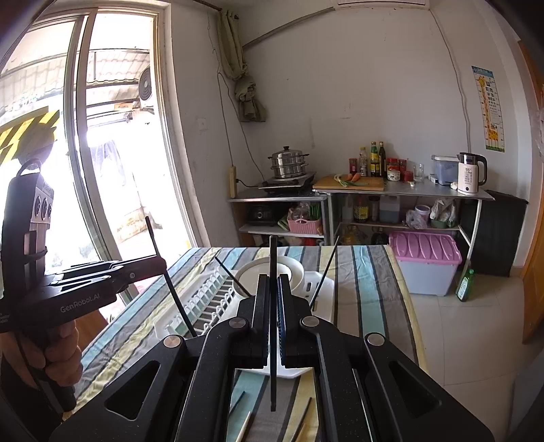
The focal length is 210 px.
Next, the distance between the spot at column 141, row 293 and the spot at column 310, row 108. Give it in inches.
roughly 63.6 inches
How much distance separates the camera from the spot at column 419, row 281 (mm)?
roughly 1075 millimetres
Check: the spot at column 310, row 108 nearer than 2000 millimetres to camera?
yes
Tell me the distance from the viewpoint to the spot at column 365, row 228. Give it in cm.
roughly 153.6 centimetres
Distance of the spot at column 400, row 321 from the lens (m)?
roughly 0.326 metres
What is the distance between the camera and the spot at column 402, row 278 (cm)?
roughly 43.5 centimetres
